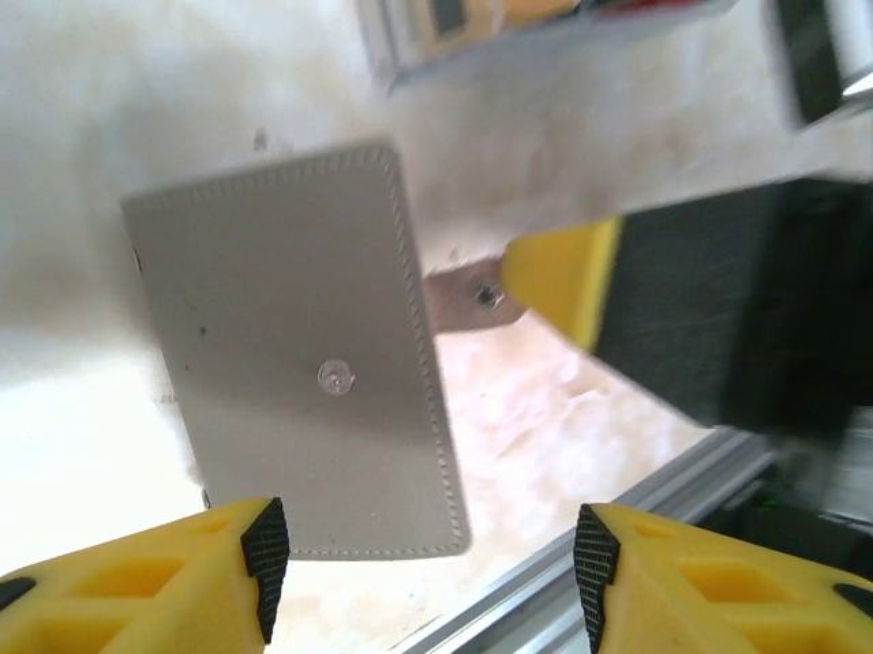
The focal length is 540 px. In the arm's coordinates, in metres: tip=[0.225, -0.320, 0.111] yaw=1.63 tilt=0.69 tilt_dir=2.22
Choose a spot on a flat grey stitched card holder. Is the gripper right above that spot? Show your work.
Flat grey stitched card holder: at (293, 367)
Going straight down, the gripper lands at: (302, 441)
Gap right in the picture ≈ -0.003 m
Gap up in the picture ≈ 0.021 m
Picture right, in the arm's axes = (cos(yaw), sin(yaw)) = (cos(1.63), sin(1.63)) = (-0.059, 0.998)
Picture up, in the arm's axes = (-sin(yaw), cos(yaw)) = (-0.998, -0.059)
Move = gap right · picture right + gap up · picture up = -0.003 · (-0.059, 0.998) + 0.021 · (-0.998, -0.059) = (-0.021, -0.004) m
New position = tip + move = (0.225, -0.320) + (-0.021, -0.004) = (0.204, -0.324) m
Length of the move = √((-0.021)² + (-0.004)²) = 0.021 m
Lined up (within 0.02 m)? 0.021 ≥ 0.02, so no
